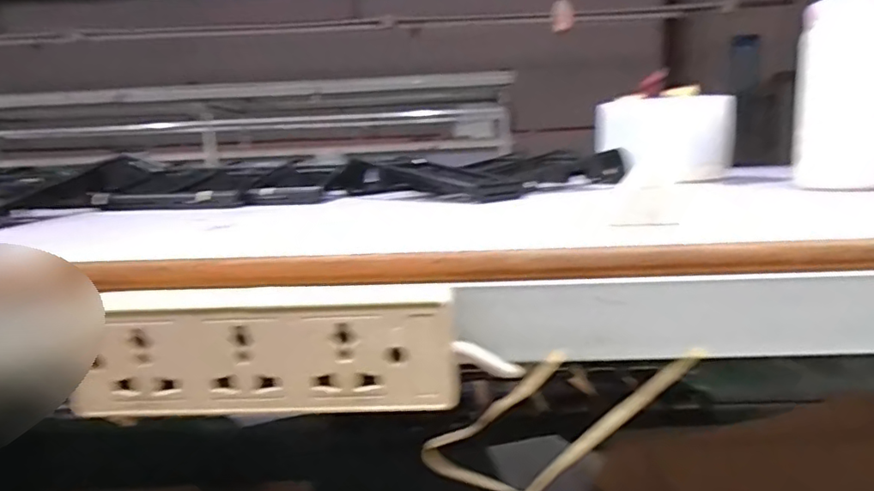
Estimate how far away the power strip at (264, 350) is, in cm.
25.7
